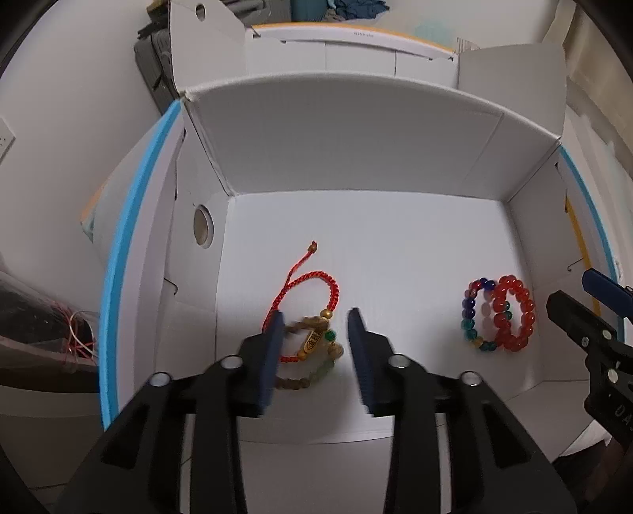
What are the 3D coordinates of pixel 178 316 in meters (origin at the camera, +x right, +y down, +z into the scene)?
(-0.082, 0.034, 0.128)

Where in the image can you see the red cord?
(313, 285)

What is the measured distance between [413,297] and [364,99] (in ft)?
0.513

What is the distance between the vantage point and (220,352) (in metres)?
0.174

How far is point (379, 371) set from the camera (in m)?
0.076

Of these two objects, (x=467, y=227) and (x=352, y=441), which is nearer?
(x=352, y=441)

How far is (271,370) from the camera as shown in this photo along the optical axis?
3.24 inches

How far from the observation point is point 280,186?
0.217 m

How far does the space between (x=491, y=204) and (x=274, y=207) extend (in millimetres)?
247

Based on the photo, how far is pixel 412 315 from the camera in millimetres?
184

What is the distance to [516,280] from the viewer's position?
0.179 meters

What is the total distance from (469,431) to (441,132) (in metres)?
0.192

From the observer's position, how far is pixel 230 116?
0.140 meters

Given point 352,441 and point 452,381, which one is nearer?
point 452,381

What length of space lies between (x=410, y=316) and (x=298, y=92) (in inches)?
7.24

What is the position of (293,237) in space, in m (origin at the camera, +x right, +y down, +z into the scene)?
(-0.018, -0.019, 0.208)

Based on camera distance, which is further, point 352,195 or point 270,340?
point 352,195

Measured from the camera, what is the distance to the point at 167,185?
0.376 feet
